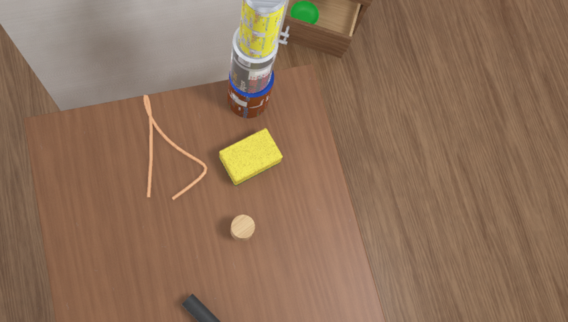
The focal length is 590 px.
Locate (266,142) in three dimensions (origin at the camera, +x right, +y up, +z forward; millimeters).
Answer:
(-30, 31, 1015)

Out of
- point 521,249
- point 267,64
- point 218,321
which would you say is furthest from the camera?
point 521,249

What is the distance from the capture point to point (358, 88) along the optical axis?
2.001 m

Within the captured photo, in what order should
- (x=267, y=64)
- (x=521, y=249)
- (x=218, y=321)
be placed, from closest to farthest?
(x=267, y=64), (x=218, y=321), (x=521, y=249)

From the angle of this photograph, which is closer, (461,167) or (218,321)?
(218,321)

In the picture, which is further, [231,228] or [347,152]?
[347,152]

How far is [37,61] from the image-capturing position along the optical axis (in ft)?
3.948

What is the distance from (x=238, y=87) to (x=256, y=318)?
1.236 ft

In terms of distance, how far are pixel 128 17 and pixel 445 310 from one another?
129.3 centimetres

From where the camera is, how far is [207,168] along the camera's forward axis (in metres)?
1.026

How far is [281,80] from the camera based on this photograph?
42.90 inches

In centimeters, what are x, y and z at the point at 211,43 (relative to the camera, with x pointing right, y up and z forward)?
(-16.2, 26.1, 132.4)

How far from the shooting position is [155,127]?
1.033 m

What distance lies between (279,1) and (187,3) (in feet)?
1.527

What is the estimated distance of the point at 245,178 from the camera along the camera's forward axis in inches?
39.81

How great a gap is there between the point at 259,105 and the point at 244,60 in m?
0.170

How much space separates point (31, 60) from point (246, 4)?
0.661 metres

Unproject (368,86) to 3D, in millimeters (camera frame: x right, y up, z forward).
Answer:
(284, 250, 2007)

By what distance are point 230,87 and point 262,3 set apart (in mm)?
276

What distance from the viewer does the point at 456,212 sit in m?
1.927

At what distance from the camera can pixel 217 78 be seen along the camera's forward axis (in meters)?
1.519

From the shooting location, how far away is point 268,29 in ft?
2.490

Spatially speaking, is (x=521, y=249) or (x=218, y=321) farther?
(x=521, y=249)
